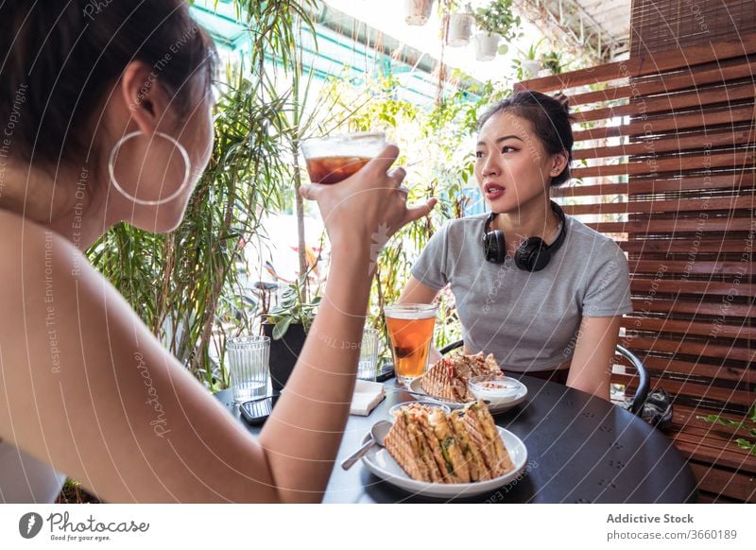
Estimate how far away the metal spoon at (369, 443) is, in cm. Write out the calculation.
Opposite edges: (387, 420), (346, 470)
True size across the line of sight: about 6.4 cm
Apparent size = sqrt((387 - 346)^2 + (470 - 420)^2) = 65 px
Focal length: about 450 px
Depth = focal length * true size / apparent size = 450 * 6.4 / 65 = 44.3 cm
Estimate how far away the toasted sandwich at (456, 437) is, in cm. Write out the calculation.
Opposite edges: (383, 444), (504, 441)
True size across the line of sight: about 10.8 cm
Apparent size = sqrt((504 - 383)^2 + (444 - 441)^2) = 121 px
Depth = focal length * true size / apparent size = 450 * 10.8 / 121 = 40.2 cm
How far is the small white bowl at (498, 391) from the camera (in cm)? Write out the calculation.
Opposite edges: (472, 393), (527, 389)
True size across the line of sight: about 7.3 cm
Apparent size = sqrt((527 - 472)^2 + (393 - 389)^2) = 55 px
Depth = focal length * true size / apparent size = 450 * 7.3 / 55 = 59.7 cm
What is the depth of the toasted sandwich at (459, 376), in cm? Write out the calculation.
Opposite edges: (430, 395), (491, 354)
True size across the line of sight: about 10.5 cm
Apparent size = sqrt((491 - 430)^2 + (395 - 354)^2) = 73 px
Depth = focal length * true size / apparent size = 450 * 10.5 / 73 = 64.7 cm
